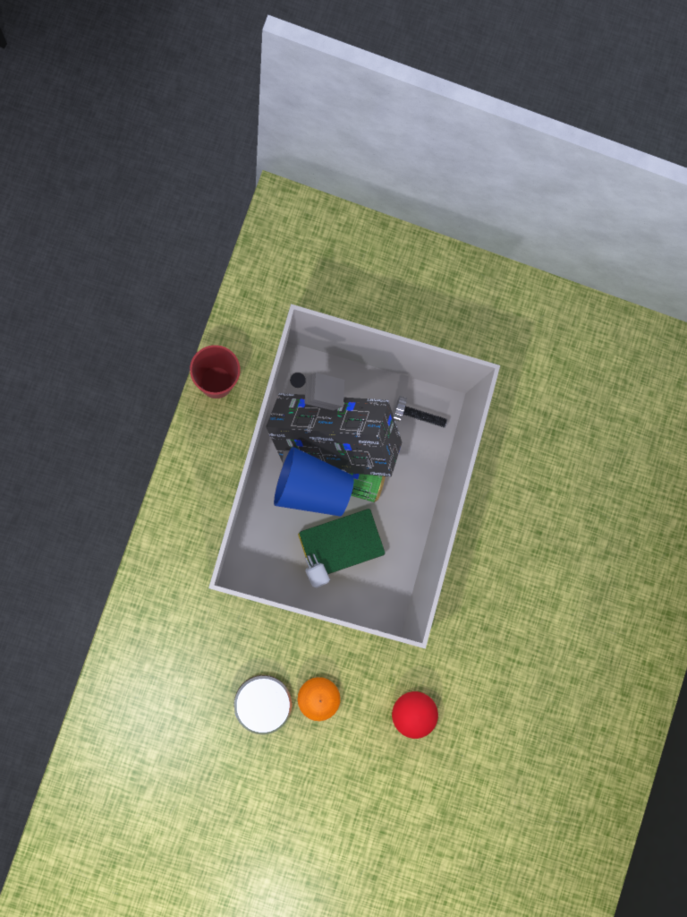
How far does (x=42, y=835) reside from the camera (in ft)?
5.691

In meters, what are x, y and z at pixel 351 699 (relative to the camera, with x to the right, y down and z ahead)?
(0.011, 0.363, 1.794)

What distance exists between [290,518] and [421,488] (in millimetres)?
208

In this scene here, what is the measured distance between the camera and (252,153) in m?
2.726

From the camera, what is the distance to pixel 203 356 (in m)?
1.752

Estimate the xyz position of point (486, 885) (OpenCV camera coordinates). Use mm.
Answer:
(214, 638, 1783)

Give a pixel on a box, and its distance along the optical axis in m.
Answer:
(338, 432), 1.654 m

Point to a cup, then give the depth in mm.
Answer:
(312, 485), 1615 mm

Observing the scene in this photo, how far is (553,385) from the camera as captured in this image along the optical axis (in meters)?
1.874

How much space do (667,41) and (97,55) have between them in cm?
134.5

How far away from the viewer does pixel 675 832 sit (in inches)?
66.20

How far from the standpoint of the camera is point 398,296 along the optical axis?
186.7 cm

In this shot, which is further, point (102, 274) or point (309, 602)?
point (102, 274)

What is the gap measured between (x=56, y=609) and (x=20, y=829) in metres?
0.467

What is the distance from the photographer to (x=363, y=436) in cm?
164.4

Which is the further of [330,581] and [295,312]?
[330,581]

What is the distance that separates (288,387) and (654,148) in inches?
55.93

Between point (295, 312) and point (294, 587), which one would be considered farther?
point (294, 587)

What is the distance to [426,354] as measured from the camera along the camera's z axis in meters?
1.672
